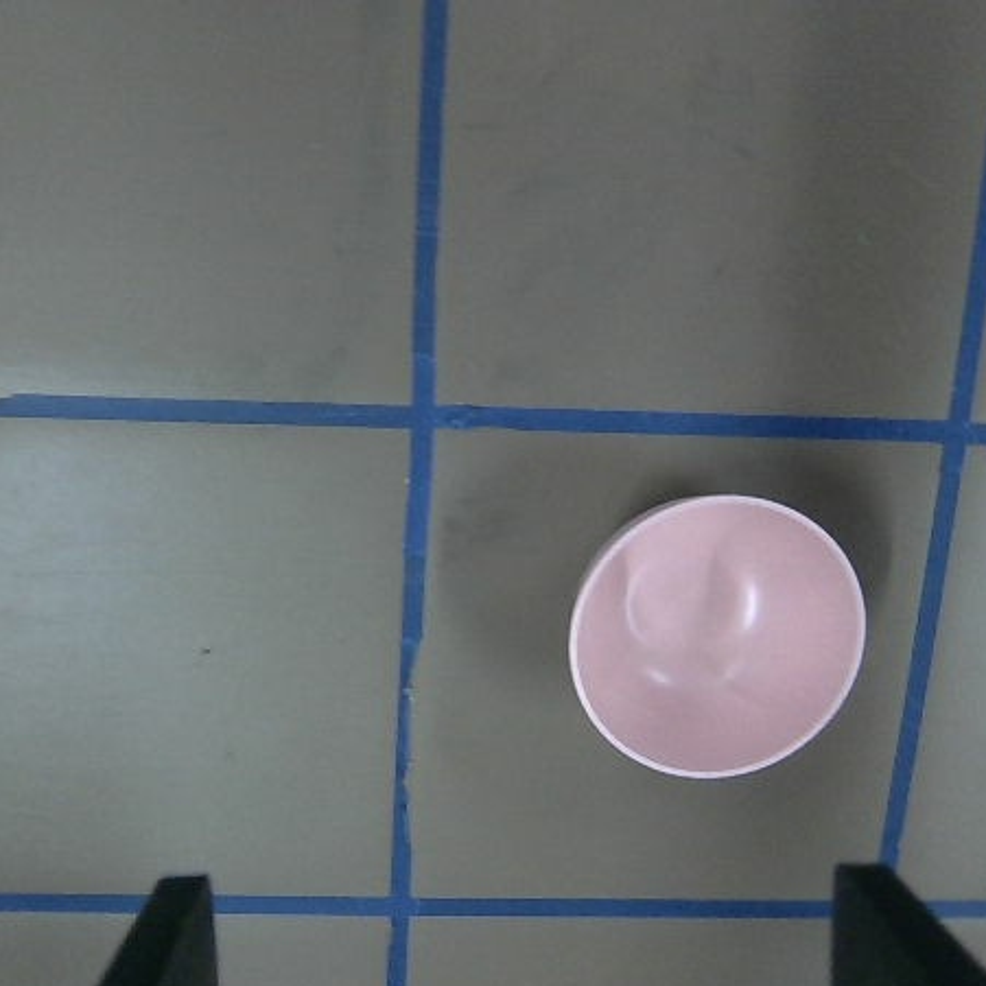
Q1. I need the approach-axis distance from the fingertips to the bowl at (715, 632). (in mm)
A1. roughly 302mm

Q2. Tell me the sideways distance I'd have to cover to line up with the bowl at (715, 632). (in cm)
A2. right by 11cm

